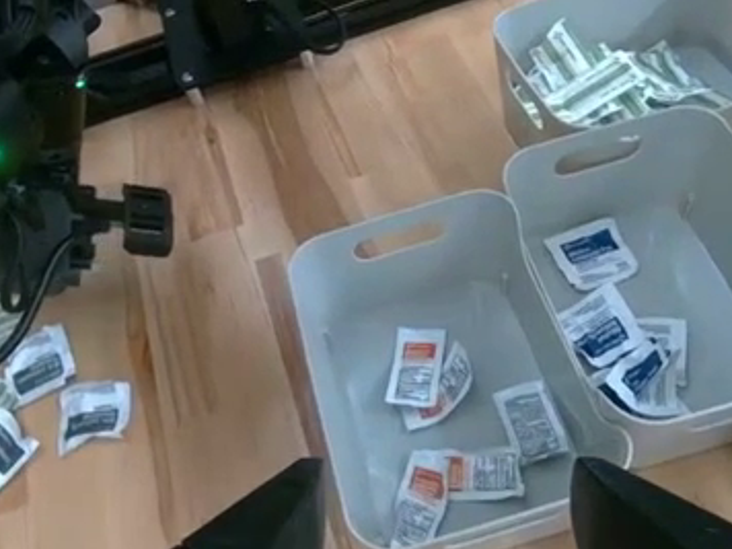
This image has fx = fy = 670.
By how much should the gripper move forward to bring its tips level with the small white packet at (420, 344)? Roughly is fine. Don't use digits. thirty-two centimetres
